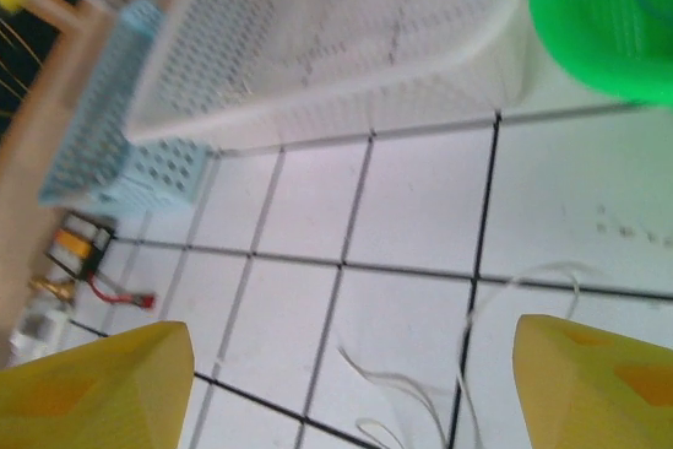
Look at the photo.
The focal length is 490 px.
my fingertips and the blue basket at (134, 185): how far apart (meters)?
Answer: The straight-line distance between the gripper tips and the blue basket at (134, 185) is 0.404 metres.
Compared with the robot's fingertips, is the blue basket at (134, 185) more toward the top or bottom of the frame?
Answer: The blue basket at (134, 185) is closer to the top edge than the robot's fingertips.
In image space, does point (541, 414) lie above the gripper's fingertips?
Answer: No.
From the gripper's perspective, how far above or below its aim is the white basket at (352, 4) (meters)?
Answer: On the wrist cam picture, the white basket at (352, 4) is away from where the fingers aim, vertically, by 0.005 metres up.
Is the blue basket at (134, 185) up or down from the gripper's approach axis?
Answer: For pointing at the blue basket at (134, 185), the required vertical shift in gripper coordinates is down.
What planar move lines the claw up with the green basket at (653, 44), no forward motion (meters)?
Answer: Lining the jaws up with the green basket at (653, 44) requires a translation of 0.161 metres right and 0.017 metres up.
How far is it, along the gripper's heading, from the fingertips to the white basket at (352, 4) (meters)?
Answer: Projected onto the approach axis, the distance from the fingertips to the white basket at (352, 4) comes to 0.410 metres.
